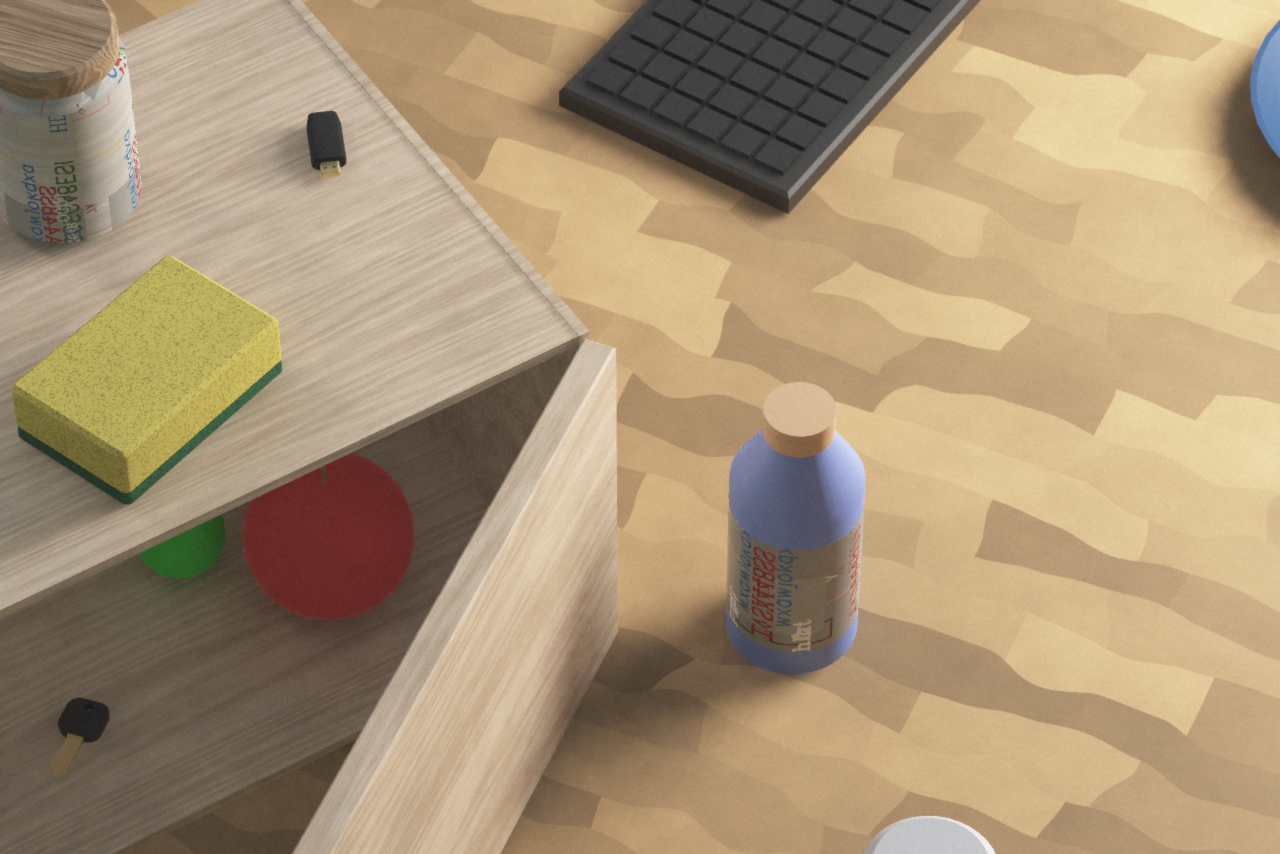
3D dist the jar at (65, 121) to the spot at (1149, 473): 53 centimetres.
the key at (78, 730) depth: 195 centimetres.
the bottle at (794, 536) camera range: 191 centimetres.
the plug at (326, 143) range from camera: 192 centimetres.
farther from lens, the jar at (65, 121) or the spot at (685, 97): The spot at (685, 97).
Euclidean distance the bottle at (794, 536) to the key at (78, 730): 31 centimetres.
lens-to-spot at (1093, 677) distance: 198 centimetres.
